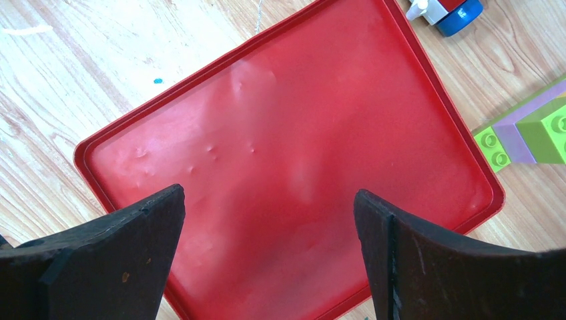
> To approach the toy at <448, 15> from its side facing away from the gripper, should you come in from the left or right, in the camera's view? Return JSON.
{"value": "right"}
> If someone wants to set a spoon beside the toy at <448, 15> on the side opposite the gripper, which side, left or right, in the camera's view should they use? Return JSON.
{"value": "right"}
